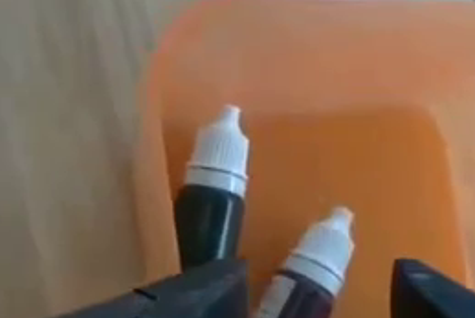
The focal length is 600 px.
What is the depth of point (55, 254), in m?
0.154
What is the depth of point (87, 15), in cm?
16.4
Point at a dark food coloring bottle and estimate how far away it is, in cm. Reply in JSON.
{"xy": [290, 317], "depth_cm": 15.3}
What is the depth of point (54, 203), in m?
0.155
